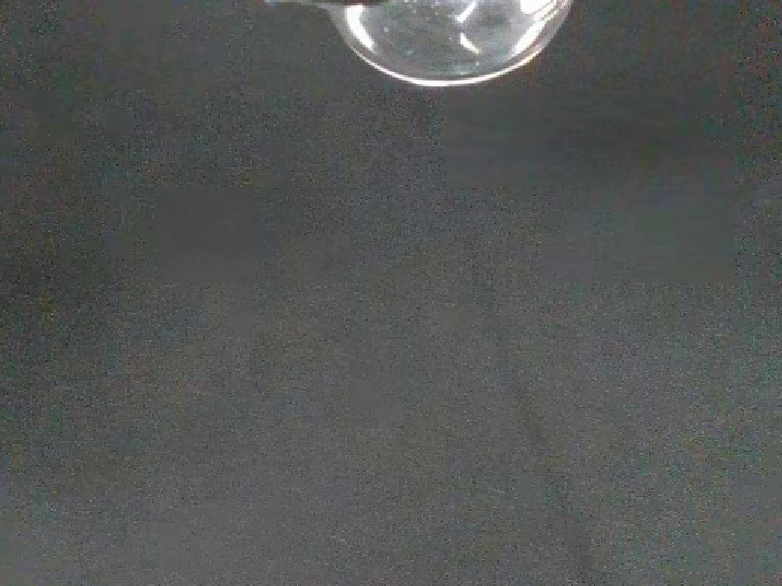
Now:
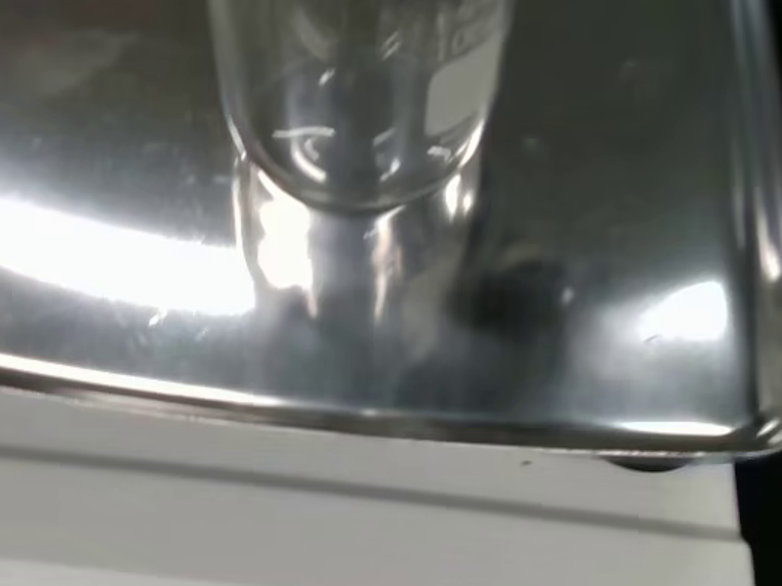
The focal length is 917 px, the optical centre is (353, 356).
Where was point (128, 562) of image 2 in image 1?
out of view
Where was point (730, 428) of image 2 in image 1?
out of view
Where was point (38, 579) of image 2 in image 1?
out of view
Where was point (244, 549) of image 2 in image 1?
out of view
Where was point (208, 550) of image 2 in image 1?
out of view
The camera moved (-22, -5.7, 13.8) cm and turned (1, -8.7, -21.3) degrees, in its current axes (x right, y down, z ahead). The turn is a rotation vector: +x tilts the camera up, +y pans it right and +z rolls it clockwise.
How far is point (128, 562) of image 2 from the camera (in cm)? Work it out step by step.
Same point in image 1: out of view, so can't triangulate
Depth ~ 15.1 cm
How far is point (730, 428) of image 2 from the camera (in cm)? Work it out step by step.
Same point in image 1: out of view, so can't triangulate
Depth ~ 14.9 cm
